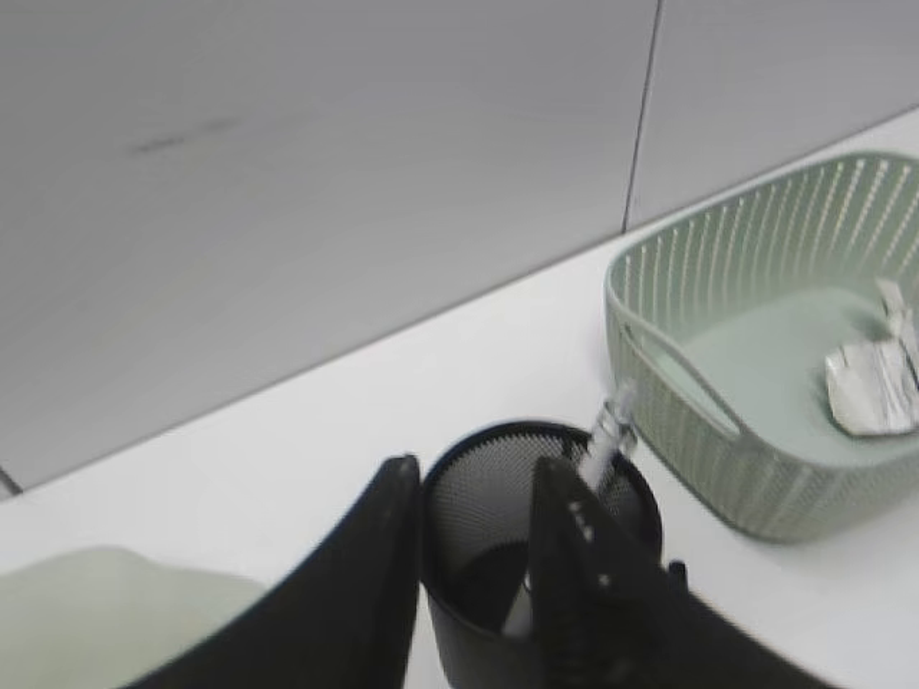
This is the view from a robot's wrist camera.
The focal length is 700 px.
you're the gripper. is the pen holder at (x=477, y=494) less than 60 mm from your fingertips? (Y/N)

N

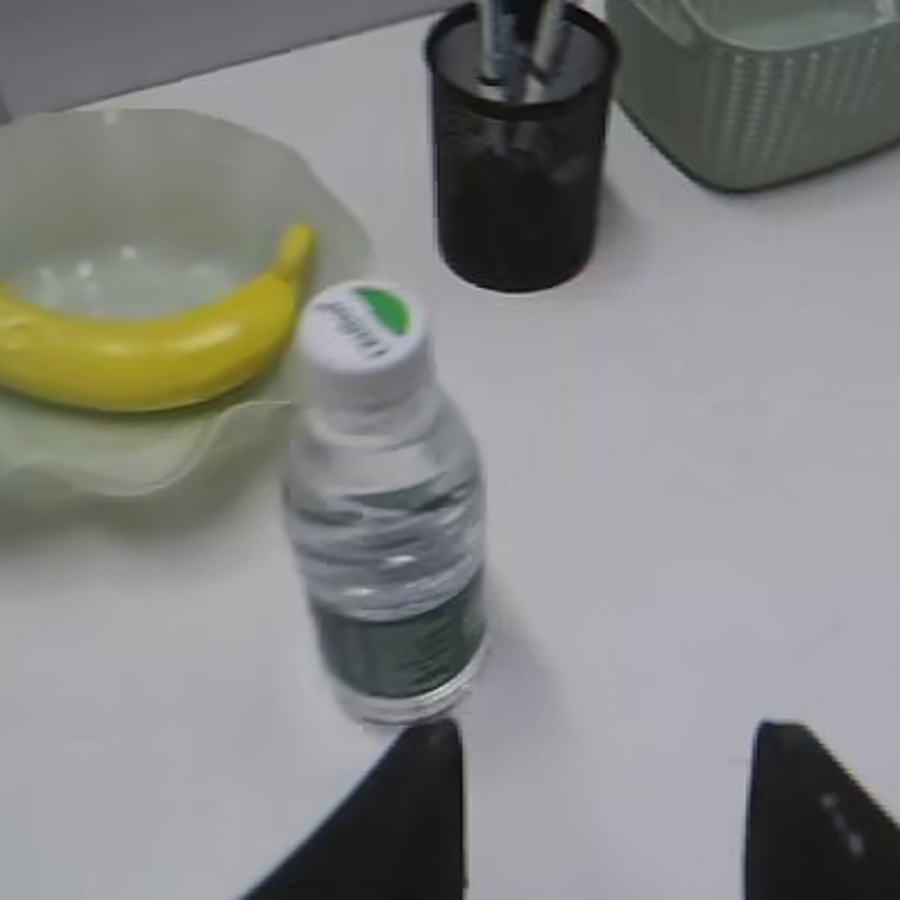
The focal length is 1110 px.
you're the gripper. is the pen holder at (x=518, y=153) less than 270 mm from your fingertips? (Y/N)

N

